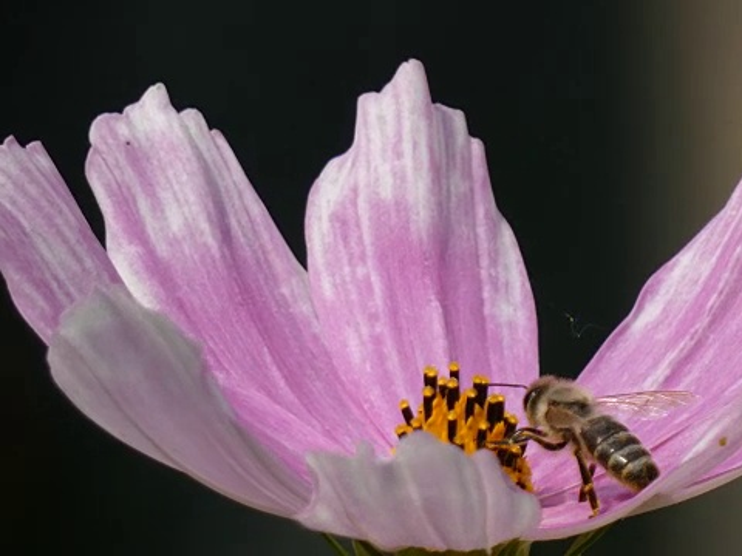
(1) How far does the camera sit from the pink petal at pixel <217, 267>? I need it in centimetres. Tell me briefly.
Solution: Roughly 23.8 cm.
